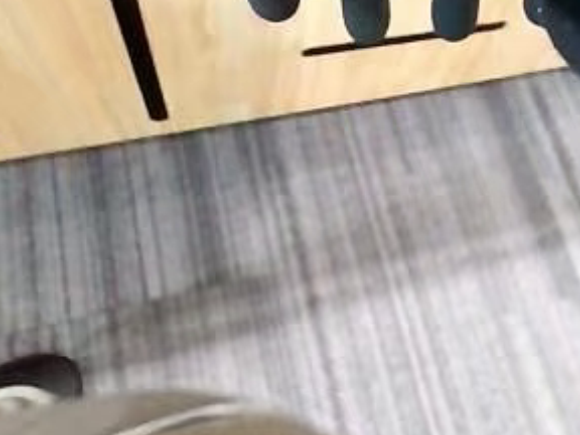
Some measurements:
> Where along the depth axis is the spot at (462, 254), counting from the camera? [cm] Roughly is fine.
67 cm.
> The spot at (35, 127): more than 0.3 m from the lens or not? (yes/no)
Yes.
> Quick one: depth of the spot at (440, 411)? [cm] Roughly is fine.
62 cm.
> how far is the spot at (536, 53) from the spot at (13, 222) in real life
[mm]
604 mm.
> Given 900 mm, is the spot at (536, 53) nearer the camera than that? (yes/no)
Yes.
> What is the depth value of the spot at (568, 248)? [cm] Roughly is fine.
67 cm.
